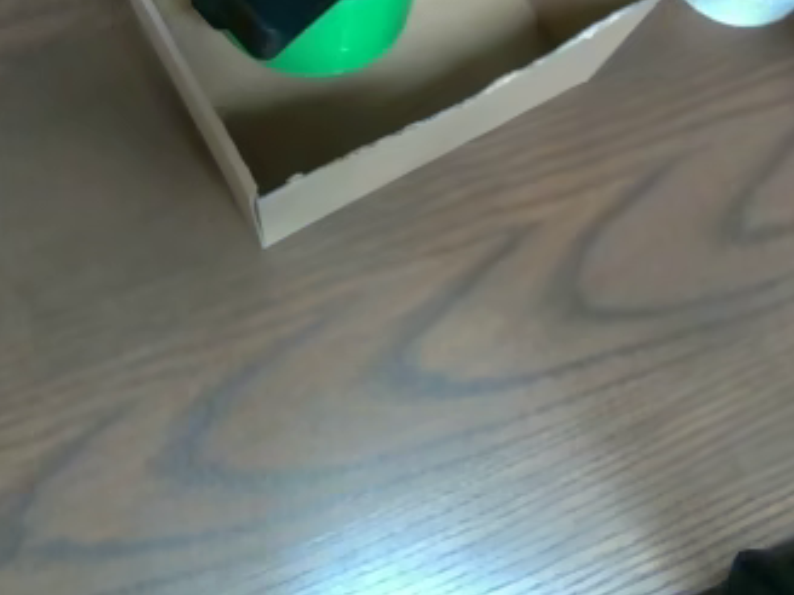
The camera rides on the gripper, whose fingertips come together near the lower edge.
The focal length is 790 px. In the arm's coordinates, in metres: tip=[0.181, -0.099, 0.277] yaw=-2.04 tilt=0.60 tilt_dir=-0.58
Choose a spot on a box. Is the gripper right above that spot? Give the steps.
Box: pixel (528, 8)
Spot straight below the gripper: (300, 463)
Error right in the image ≈ 0.115 m
Error up in the image ≈ 0.237 m
Image right, in the arm's axes = (cos(yaw), sin(yaw)) = (cos(-2.04), sin(-2.04)) = (-0.452, -0.892)
Image up, in the arm's axes = (-sin(yaw), cos(yaw)) = (0.892, -0.452)
Move = error right × image right + error up × image up = 0.115 × (-0.452, -0.892) + 0.237 × (0.892, -0.452) = (0.159, -0.210) m
New position = tip + move = (0.181, -0.099) + (0.159, -0.210) = (0.340, -0.309) m
Length of the move = √(0.159² + (-0.210)²) = 0.263 m
Lined up (within 0.02 m)? 0.263 ≥ 0.02, so no
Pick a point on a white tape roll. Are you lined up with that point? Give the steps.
White tape roll: pixel (739, 6)
Spot straight below the gripper: (300, 463)
Error right in the image ≈ 0.221 m
Error up in the image ≈ 0.234 m
Image right, in the arm's axes = (cos(yaw), sin(yaw)) = (cos(-2.04), sin(-2.04)) = (-0.452, -0.892)
Image up, in the arm's axes = (-sin(yaw), cos(yaw)) = (0.892, -0.452)
Move = error right × image right + error up × image up = 0.221 × (-0.452, -0.892) + 0.234 × (0.892, -0.452) = (0.109, -0.303) m
New position = tip + move = (0.181, -0.099) + (0.109, -0.303) = (0.290, -0.402) m
Length of the move = √(0.109² + (-0.303)²) = 0.322 m
Lined up (within 0.02 m)? 0.322 ≥ 0.02, so no
